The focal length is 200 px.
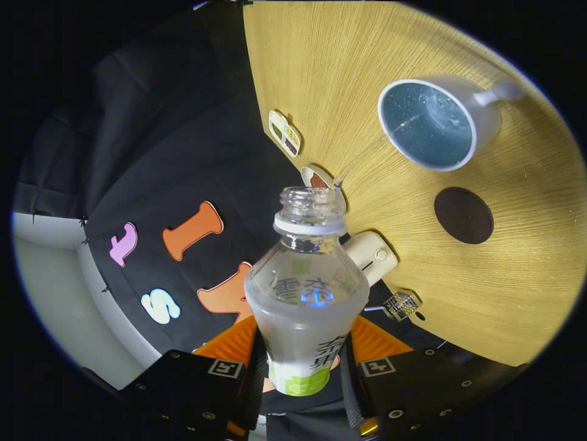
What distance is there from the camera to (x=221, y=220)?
78.4 cm

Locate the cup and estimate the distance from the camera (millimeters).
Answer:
[437,122], 144 millimeters

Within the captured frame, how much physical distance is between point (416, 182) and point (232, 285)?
29.24 inches

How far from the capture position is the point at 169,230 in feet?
2.596

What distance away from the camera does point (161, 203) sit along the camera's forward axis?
812 millimetres

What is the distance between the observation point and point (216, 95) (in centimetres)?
81.7

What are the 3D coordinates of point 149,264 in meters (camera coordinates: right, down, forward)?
(-0.710, 0.238, 0.774)

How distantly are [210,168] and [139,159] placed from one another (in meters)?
0.537

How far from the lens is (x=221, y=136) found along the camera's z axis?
2.745ft

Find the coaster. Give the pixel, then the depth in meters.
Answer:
(463, 215), 0.222 meters

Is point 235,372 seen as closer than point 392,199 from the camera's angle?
Yes

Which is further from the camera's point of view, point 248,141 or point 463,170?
point 248,141

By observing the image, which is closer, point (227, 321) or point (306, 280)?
point (306, 280)

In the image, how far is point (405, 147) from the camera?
14.9 cm

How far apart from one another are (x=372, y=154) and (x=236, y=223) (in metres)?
0.601

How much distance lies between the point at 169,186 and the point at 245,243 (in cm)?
50.4

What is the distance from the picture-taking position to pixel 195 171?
32.33 inches

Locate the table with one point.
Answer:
[518,294]

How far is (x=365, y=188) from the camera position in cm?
44.5

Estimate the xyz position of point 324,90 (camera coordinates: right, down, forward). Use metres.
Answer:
(0.053, -0.277, 0.295)
